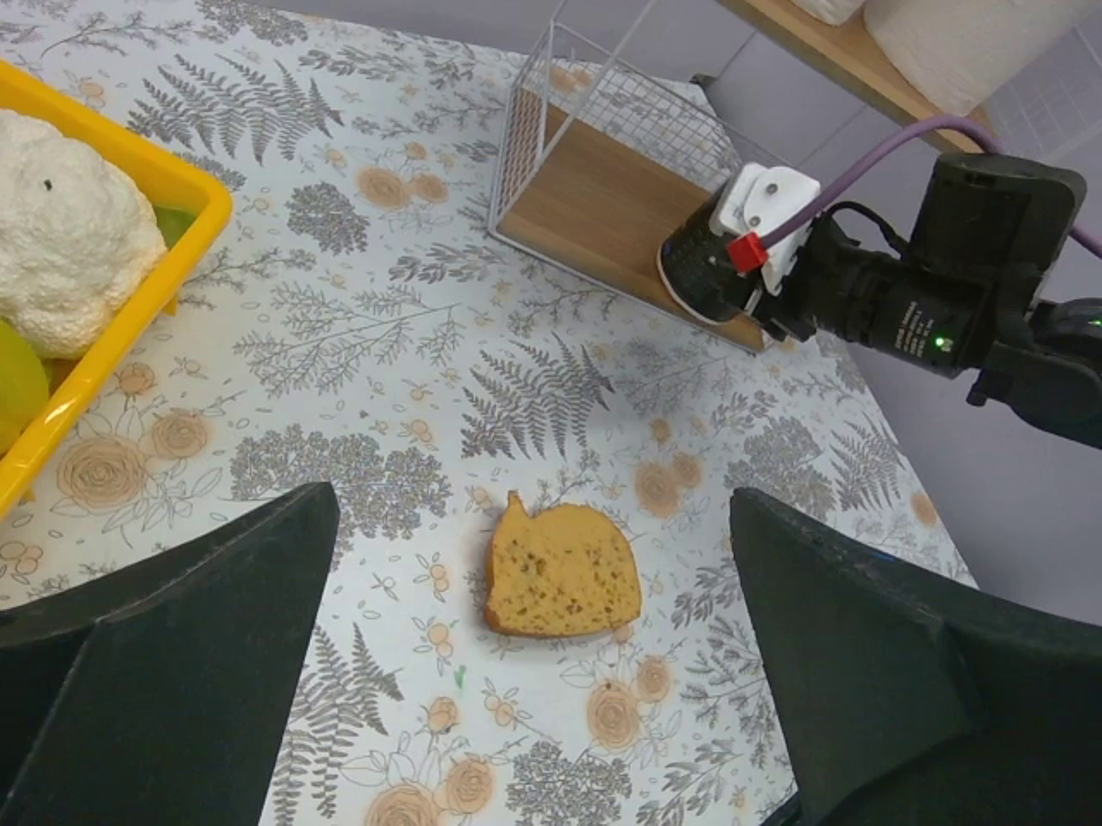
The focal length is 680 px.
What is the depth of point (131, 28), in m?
0.463
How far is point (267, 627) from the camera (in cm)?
11.3
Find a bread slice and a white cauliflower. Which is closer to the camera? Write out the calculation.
Bread slice: at (563, 577), depth ≈ 42.2 cm
White cauliflower: at (81, 241), depth ≈ 30.1 cm
Compare the depths: 30.1 < 42.2
Closer to the camera: white cauliflower
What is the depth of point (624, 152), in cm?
68.1
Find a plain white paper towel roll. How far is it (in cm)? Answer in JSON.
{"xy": [958, 50], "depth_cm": 43.0}
